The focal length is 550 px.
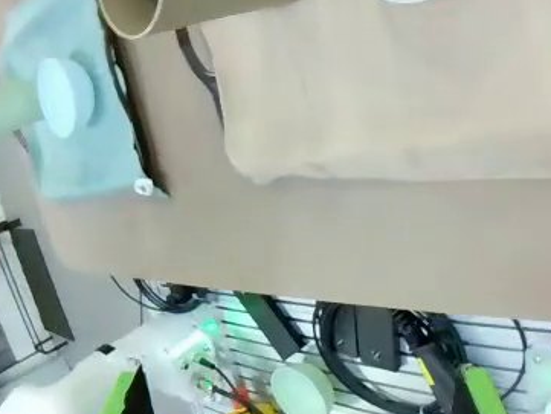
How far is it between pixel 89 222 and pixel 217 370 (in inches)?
14.41

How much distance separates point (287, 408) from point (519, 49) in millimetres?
704

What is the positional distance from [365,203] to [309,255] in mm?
103

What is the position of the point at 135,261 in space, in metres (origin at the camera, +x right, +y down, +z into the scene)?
(-0.222, 0.086, 0.855)

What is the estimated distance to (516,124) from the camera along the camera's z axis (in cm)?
35.2

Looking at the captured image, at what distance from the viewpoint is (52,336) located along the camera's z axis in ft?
13.891

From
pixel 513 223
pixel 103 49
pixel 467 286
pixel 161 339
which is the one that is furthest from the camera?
pixel 161 339

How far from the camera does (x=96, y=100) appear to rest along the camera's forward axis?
745 mm

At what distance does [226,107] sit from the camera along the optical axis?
0.549m

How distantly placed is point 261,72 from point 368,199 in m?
0.155

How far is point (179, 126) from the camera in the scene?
0.651m

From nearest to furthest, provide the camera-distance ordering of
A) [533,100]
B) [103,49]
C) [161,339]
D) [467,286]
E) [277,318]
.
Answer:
1. [533,100]
2. [467,286]
3. [103,49]
4. [277,318]
5. [161,339]

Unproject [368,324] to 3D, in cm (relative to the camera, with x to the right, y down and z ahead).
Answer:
(12.6, 15.9, 73.2)

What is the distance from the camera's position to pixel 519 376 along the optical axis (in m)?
0.606

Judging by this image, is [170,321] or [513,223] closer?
[513,223]

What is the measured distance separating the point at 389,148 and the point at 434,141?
0.134 ft

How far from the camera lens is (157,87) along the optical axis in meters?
0.653

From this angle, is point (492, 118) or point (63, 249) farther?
point (63, 249)

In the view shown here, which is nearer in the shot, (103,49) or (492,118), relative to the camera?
(492,118)

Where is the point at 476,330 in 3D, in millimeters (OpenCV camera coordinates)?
(245, 149, 633)

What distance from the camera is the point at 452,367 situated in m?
0.635

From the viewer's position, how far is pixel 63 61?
69.9cm

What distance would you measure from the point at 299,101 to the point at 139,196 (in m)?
0.357
